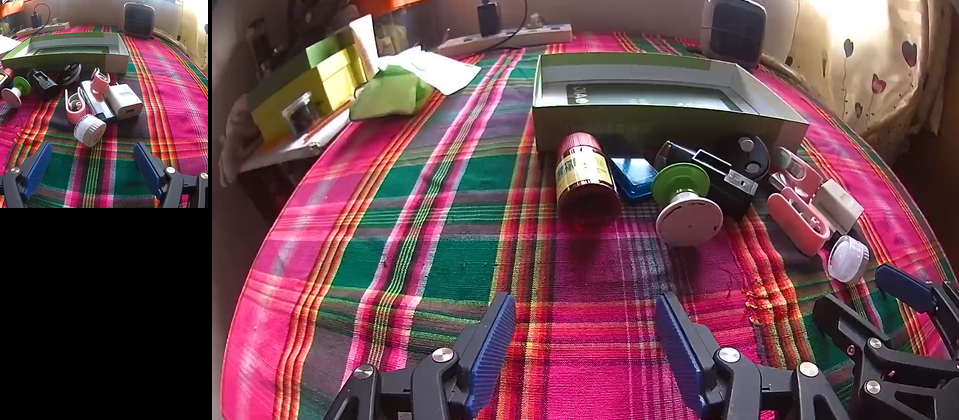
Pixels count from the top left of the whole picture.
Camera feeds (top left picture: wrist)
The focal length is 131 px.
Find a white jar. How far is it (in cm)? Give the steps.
Pixel: (89, 127)
Opposite edges: (81, 142), (98, 118)
Size in pixels = √((98 - 81)² + (142 - 118)²) = 29 px
Actual size ≈ 2.6 cm
Depth = focal length · actual size / size in pixels = 131 · 2.6 / 29 = 11.7 cm
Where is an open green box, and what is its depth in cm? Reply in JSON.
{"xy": [58, 61], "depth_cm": 20.2}
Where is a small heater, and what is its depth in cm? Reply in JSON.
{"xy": [139, 21], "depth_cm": 35.2}
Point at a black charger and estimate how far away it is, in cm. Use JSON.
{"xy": [45, 84], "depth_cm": 16.3}
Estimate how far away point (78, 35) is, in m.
0.296
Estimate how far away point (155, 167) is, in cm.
7.2
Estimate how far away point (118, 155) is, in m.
0.117
